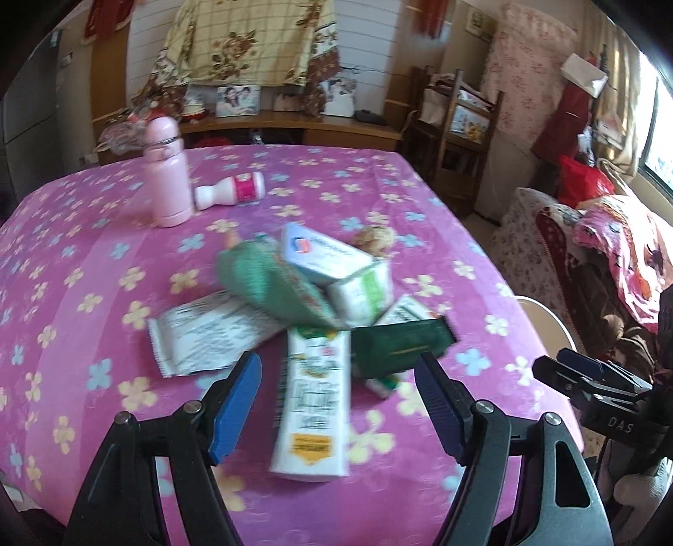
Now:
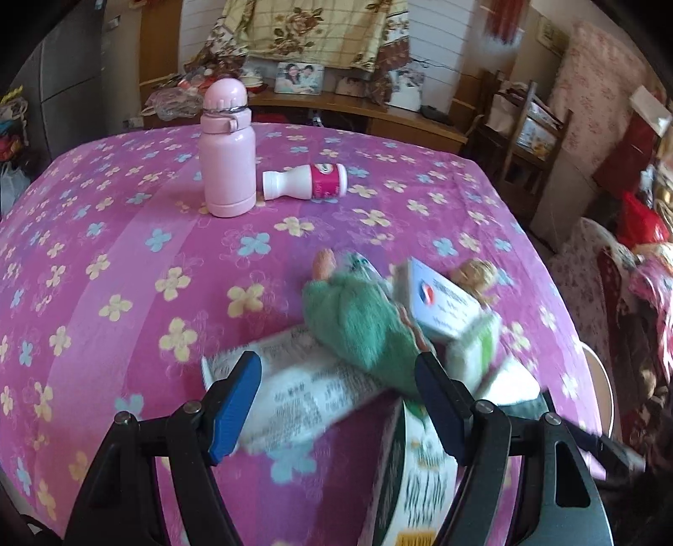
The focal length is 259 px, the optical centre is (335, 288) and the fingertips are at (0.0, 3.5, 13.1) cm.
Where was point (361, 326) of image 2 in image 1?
[246, 270]
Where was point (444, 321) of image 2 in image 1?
[322, 266]
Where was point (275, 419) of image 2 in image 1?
[196, 348]
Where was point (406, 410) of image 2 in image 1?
[290, 332]
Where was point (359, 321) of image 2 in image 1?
[245, 267]
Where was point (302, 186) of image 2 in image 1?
[228, 194]
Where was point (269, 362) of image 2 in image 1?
[192, 312]
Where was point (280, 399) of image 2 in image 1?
[199, 334]
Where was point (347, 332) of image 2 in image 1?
[238, 276]
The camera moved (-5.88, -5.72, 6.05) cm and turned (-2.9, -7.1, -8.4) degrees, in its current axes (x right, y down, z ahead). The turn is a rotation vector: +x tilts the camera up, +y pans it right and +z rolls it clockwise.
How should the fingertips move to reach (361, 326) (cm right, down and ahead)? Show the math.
In image 1: (246, 270)
Lens distortion: small
With the camera's turn undone = (246, 270) rotated by (2.9, 7.1, 8.4) degrees = (284, 247)
Parallax in y = 247 - 326 = -79 px
Pixels from centre = 247 - 288 = -41 px
Depth = (focal length * move down - pixels from centre * move ahead) / parallax = (259 * (-5.72) - (-41) * 6.05) / (-79) = (-1481.48 - (-248.05)) / (-79) = -1233.43 / (-79) = 15.6 cm
Right of the camera = (x - centre x) * depth / focal length = (361 - 335) * 15.6 / 259 = 1.6 cm
Down from the camera = (y - centre y) * depth / focal length = (326 - 288) * 15.6 / 259 = 2.3 cm
From the fingertips = (right, down, depth) - fingertips = (1.6, 2.3, 15.6) - (0.0, 3.5, 13.1) = (1.6, -1.2, 2.5) cm
Between the fingers? no
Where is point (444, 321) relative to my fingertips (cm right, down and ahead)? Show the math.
In image 1: (322, 266)
Lens distortion: too large to triangulate
Estimated depth ≈ 17.6 cm
Right of the camera ≈ 7.9 cm
Down from the camera ≈ 2.4 cm
From the fingertips = (right, down, depth) - fingertips = (7.9, 2.4, 17.6) - (0.0, 3.5, 13.1) = (7.9, -1.1, 4.5) cm
Between the fingers? no
